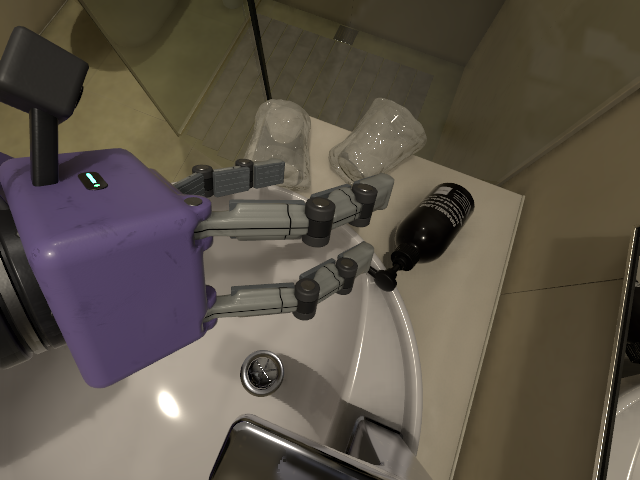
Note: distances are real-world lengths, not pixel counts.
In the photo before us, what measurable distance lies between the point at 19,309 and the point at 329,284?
0.460 ft

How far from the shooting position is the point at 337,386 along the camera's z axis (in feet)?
1.210

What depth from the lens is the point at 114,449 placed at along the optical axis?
0.381 meters

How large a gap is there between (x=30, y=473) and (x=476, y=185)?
0.662 m

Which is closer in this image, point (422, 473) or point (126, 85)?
point (422, 473)

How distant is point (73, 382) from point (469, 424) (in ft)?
1.627

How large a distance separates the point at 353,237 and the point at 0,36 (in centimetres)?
195.4

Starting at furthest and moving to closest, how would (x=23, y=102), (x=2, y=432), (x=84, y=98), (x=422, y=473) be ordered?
(x=84, y=98), (x=2, y=432), (x=422, y=473), (x=23, y=102)

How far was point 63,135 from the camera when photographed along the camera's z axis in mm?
1369

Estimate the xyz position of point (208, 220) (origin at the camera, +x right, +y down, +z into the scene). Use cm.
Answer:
(-4.9, -0.9, 13.7)

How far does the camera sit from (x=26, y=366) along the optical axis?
35.1cm

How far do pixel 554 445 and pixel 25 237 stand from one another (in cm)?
38.8

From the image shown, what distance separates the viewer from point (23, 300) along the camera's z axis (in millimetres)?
113

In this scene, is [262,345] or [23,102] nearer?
[23,102]

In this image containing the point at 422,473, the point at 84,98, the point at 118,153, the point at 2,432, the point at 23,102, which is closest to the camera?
the point at 23,102

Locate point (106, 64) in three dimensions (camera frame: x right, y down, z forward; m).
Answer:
(-1.004, -0.826, 1.465)

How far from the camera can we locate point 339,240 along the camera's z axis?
38.4 centimetres

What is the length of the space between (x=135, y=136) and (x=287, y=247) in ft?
4.271

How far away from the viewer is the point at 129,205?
0.401ft

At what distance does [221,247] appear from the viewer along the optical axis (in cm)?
44.4

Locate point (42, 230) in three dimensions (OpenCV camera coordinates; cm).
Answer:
(-9.1, -0.3, 10.2)

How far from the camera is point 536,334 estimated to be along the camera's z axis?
1.125 ft

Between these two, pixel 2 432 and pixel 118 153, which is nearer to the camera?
pixel 118 153
